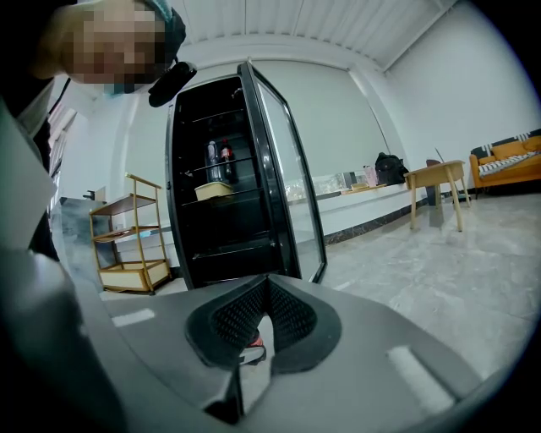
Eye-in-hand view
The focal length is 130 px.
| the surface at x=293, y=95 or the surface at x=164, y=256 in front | The surface at x=164, y=256. |
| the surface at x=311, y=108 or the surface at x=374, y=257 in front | The surface at x=374, y=257. |
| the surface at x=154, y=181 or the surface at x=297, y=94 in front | The surface at x=154, y=181. |
